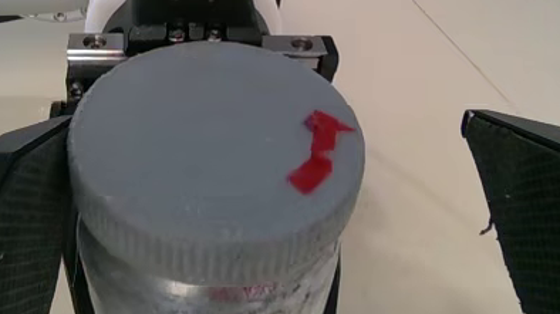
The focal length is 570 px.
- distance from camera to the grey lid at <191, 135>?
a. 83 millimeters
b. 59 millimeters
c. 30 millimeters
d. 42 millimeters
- a.
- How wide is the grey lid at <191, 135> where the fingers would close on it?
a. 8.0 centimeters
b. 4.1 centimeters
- b.
